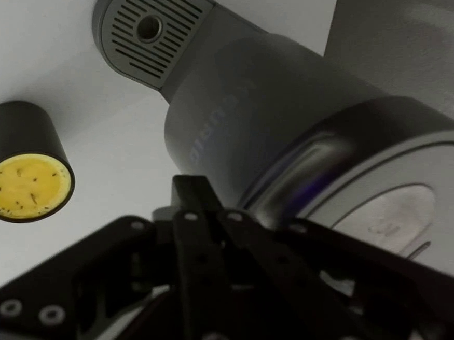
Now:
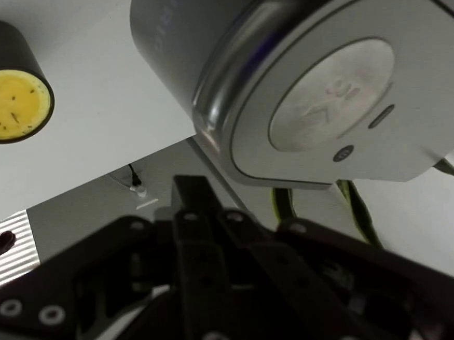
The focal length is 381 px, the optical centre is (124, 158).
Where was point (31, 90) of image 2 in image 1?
[54, 173]
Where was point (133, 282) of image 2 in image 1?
on the gripper
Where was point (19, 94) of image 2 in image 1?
[41, 176]
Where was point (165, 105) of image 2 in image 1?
hidden
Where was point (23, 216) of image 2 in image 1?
hidden
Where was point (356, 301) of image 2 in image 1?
on the gripper
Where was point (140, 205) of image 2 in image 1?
hidden
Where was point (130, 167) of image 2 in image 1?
hidden
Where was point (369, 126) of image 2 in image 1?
hidden
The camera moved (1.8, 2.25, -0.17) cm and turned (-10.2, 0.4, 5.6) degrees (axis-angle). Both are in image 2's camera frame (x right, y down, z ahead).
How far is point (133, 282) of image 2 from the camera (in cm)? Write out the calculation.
Match in image 1: it moves with the camera, so can't triangulate
Depth by eye ~ 12.3 cm
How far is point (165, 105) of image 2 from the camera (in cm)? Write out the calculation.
Match in image 1: hidden, so can't triangulate
Depth by eye ~ 60.0 cm
